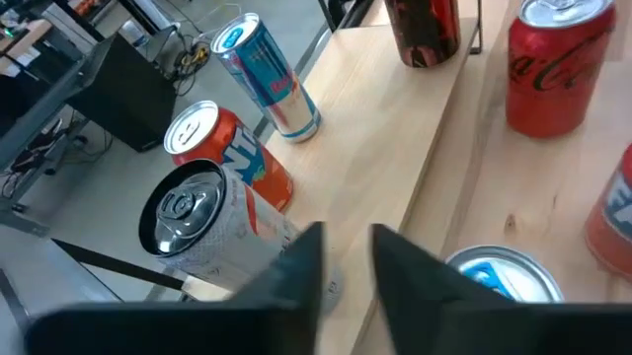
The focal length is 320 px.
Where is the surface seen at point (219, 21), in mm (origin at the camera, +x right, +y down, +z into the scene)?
(-893, -1436, 2863)

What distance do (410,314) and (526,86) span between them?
26.9 centimetres

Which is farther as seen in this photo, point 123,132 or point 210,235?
point 123,132

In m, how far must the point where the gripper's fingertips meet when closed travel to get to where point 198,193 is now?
0.087

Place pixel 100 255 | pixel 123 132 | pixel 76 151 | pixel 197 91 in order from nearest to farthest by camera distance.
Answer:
pixel 100 255 → pixel 123 132 → pixel 197 91 → pixel 76 151

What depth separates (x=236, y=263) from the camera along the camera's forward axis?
0.162m

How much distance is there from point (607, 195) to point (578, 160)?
103 mm

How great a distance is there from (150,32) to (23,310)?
8.030ft

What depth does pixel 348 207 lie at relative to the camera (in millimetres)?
302

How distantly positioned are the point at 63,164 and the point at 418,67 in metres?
3.282

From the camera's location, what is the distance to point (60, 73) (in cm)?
221.8

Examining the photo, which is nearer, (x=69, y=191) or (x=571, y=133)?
(x=571, y=133)

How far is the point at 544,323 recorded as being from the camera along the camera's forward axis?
0.114 ft

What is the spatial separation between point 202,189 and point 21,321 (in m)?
2.549

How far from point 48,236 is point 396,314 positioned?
9.540 ft

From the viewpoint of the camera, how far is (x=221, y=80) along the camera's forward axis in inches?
92.23

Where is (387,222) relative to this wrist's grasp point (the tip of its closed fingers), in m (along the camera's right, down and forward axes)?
(0.050, 0.018, 0.169)

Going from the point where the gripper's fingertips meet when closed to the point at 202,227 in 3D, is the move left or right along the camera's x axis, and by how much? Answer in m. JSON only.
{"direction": "left", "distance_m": 0.063}

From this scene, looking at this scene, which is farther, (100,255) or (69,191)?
(69,191)

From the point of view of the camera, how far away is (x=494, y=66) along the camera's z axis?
372 millimetres

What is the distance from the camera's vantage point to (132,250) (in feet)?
5.853

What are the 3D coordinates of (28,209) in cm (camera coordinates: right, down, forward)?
(-235.9, 23.7, 256.6)

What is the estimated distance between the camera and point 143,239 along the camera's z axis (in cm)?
16.0

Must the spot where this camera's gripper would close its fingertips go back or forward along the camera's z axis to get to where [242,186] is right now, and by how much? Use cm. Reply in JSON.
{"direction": "forward", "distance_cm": 5.6}

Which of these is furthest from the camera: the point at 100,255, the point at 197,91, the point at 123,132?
the point at 197,91

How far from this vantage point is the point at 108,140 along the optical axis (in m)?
2.580

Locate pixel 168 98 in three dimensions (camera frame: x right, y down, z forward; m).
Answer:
(-1.148, -0.628, 2.426)
